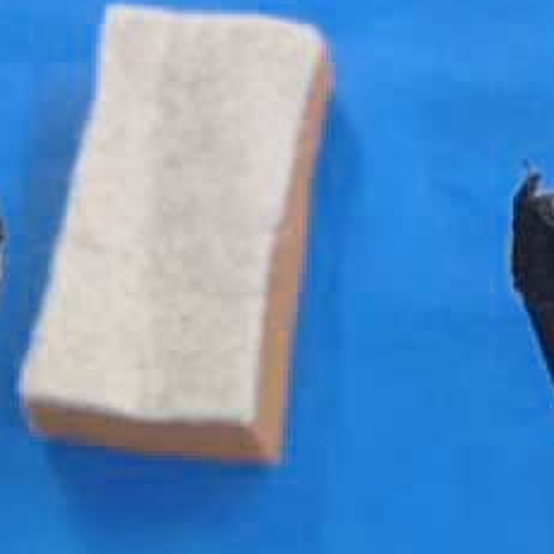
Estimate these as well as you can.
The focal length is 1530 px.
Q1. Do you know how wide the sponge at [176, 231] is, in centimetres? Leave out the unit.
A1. 5.7

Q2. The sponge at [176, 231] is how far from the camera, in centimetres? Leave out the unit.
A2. 34.8

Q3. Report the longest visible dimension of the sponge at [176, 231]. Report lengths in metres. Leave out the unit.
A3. 0.106

